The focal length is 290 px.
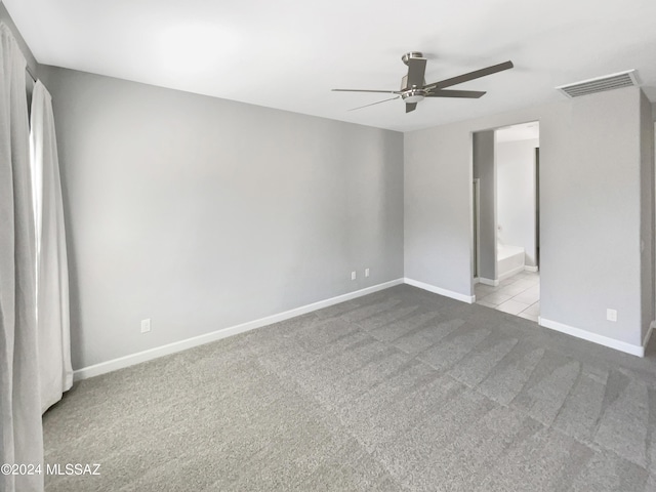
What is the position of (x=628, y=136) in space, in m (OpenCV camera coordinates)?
(2.90, -1.05, 2.78)

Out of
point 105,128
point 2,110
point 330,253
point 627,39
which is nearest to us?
point 2,110

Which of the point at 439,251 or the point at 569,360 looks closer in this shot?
the point at 569,360

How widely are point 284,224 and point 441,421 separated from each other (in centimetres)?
260

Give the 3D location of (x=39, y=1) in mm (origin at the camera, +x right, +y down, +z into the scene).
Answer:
(-1605, -1360, 1605)

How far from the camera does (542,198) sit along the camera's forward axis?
3.43 metres

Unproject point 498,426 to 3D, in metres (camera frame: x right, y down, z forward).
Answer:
(1.16, 1.22, 1.95)

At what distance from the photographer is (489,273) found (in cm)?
519

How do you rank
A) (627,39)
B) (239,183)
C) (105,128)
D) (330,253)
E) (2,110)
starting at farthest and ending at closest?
(330,253) > (239,183) > (105,128) > (627,39) > (2,110)

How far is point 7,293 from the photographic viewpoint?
4.01ft

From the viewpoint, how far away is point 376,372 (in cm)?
260

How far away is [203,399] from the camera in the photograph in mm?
2281

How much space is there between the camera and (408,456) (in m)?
1.74

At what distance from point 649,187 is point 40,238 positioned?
18.4 feet

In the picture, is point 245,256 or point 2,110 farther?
point 245,256

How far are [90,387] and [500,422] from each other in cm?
321

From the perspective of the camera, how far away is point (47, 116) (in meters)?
2.12

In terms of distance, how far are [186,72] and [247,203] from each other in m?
1.35

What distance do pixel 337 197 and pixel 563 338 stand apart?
316 cm

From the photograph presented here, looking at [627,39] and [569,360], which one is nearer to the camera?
[627,39]

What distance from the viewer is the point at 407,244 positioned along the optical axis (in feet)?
16.8

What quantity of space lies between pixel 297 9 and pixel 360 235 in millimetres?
3159

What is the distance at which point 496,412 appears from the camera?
209 cm
